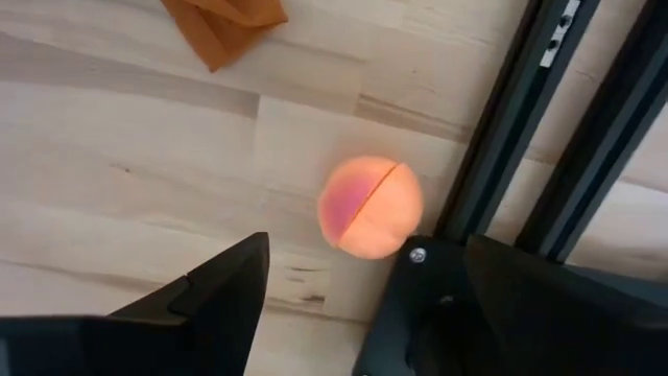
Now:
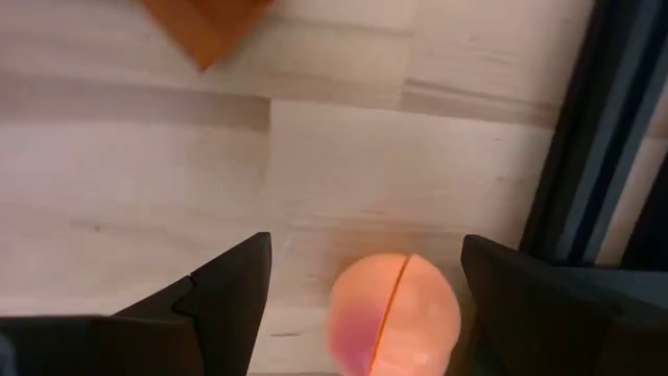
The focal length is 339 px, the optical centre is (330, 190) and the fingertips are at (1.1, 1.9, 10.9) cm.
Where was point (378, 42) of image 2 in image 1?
[343, 65]
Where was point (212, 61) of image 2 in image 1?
[221, 65]
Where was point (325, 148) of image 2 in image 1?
[296, 136]
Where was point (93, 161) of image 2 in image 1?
[127, 123]
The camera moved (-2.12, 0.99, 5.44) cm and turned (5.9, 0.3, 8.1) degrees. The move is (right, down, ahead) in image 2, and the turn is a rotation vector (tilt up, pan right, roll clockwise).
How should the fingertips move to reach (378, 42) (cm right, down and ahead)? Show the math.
In image 1: (343, 65)
Lens distortion: small
Without the rotation = (343, 65) rotated by (-5.9, -0.3, -8.1) degrees = (326, 103)
Parallax in y = 103 − 42 = 61 px
Pixels from centre = 103 − 190 = -87 px
Depth = (focal length × move down − pixels from centre × move ahead) ÷ parallax = (339 × 0.99 − (-87) × 5.44) ÷ 61 = (335.61 − (-473.28)) ÷ 61 = 808.89 ÷ 61 = 13.3 cm
Right of the camera = (x − centre x) × depth ÷ focal length = (378 − 330) × 13.3 ÷ 339 = 1.9 cm
Down from the camera = (y − centre y) × depth ÷ focal length = (42 − 190) × 13.3 ÷ 339 = -5.8 cm
Offset = (right, down, depth) − fingertips = (1.9, -5.8, 13.3) − (1.1, 1.9, 10.9) = (0.8, -7.7, 2.4) cm
Between the fingers? no
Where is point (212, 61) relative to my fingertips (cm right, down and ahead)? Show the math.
In image 1: (221, 65)
Lens distortion: small
Without the rotation = (221, 65) rotated by (-5.9, -0.3, -8.1) degrees = (209, 119)
Parallax in y = 119 − 61 = 58 px
Pixels from centre = 119 − 190 = -71 px
Depth = (focal length × move down − pixels from centre × move ahead) ÷ parallax = (339 × 0.99 − (-71) × 5.44) ÷ 58 = (335.61 − (-386.24)) ÷ 58 = 721.85 ÷ 58 = 12.4 cm
Right of the camera = (x − centre x) × depth ÷ focal length = (212 − 330) × 12.4 ÷ 339 = -4.3 cm
Down from the camera = (y − centre y) × depth ÷ focal length = (61 − 190) × 12.4 ÷ 339 = -4.7 cm
Offset = (right, down, depth) − fingertips = (-4.3, -4.7, 12.4) − (1.1, 1.9, 10.9) = (-5.4, -6.6, 1.5) cm
Between the fingers? no
